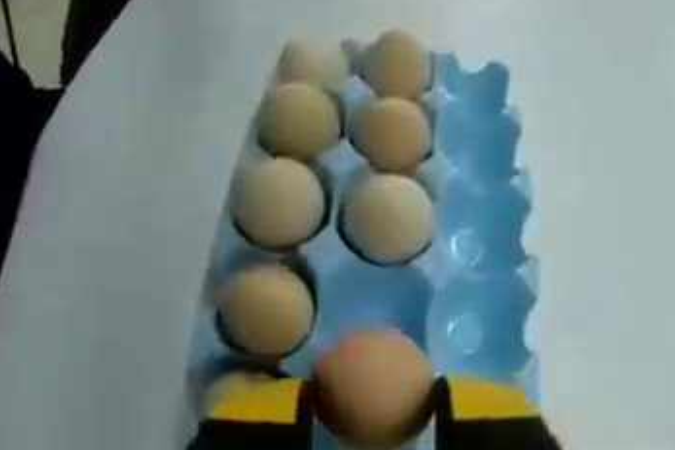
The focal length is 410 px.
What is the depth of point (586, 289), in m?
0.21
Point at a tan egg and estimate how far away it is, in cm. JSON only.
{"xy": [390, 127], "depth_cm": 19.2}
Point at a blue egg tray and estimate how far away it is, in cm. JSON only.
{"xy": [461, 300], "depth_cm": 17.6}
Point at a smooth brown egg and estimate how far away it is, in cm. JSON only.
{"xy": [298, 115], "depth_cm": 18.8}
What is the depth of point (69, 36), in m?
0.69
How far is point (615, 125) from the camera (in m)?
0.27
